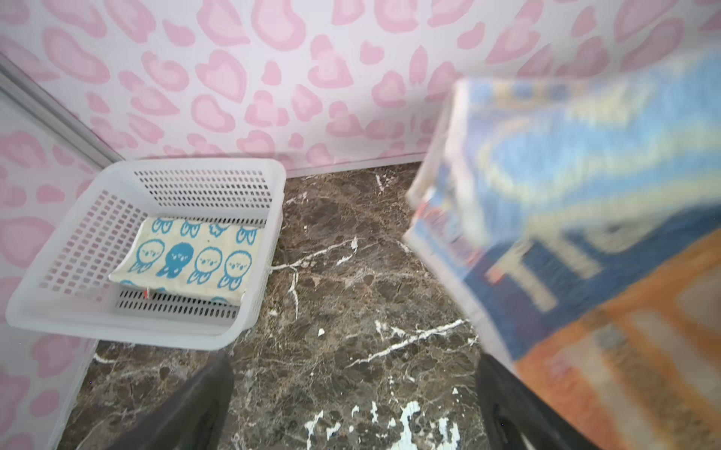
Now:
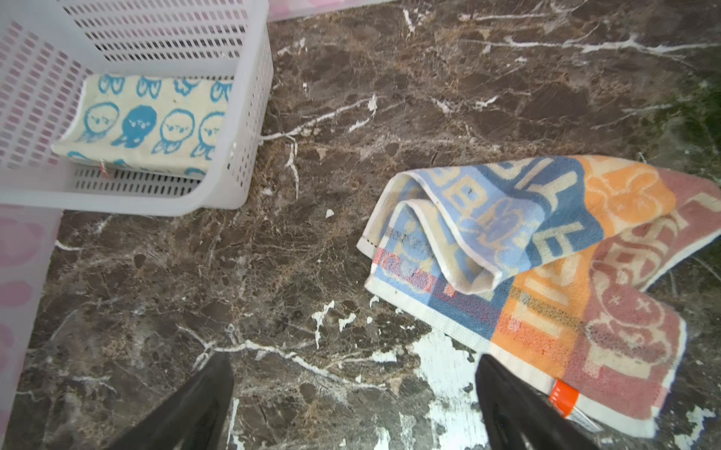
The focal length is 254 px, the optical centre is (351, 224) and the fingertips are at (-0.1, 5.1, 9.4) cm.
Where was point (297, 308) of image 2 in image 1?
[293, 418]
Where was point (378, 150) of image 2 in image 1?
[358, 280]
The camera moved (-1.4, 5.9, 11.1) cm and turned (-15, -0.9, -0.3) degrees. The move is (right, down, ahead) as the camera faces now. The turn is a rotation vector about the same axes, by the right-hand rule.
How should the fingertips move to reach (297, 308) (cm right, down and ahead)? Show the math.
Same point in image 1: (293, 418)
Lens distortion: small, but non-square pixels can throw off triangulation
Depth by eye ~ 26.8 cm
Right of the camera ~ -5.6 cm
Down from the camera ~ 8.3 cm
Offset = (right, down, depth) - fingertips = (-5.6, 8.3, 26.8) - (-0.1, 5.1, 9.4) = (-5.5, 3.2, 17.4) cm
Between the fingers? no
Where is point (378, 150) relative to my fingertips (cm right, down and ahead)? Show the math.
Same point in image 1: (358, 280)
Lens distortion: small, but non-square pixels can throw off triangulation
Depth by eye ~ 30.1 cm
Right of the camera ~ 3.2 cm
Down from the camera ~ -8.3 cm
Offset = (right, down, depth) - fingertips = (3.2, -8.3, 30.1) - (-0.1, 5.1, 9.4) = (3.3, -13.4, 20.7) cm
Between the fingers? no
